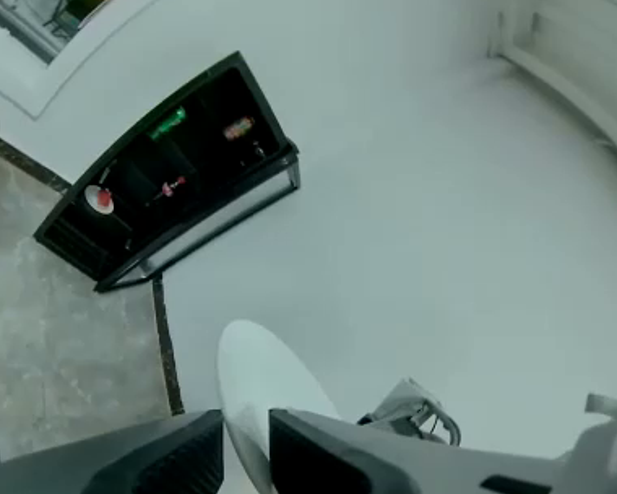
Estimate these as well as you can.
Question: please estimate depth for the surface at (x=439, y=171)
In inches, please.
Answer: 41.4 inches

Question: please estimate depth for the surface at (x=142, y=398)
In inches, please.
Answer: 29.9 inches

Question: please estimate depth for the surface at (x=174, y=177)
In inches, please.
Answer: 39.0 inches

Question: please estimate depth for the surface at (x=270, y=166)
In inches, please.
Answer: 32.4 inches

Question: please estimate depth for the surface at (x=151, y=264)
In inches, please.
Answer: 45.4 inches

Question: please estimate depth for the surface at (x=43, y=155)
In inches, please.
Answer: 27.3 inches

